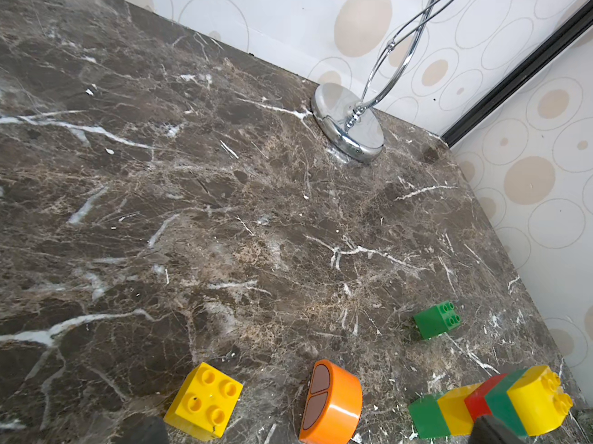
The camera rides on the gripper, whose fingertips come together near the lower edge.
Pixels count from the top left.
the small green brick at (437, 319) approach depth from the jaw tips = 244 millimeters
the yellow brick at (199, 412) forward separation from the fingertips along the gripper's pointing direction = 63 millimeters
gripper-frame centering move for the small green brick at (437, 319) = right by 149 millimeters, down by 143 millimeters
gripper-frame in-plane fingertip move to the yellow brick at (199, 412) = left by 69 millimeters, down by 71 millimeters
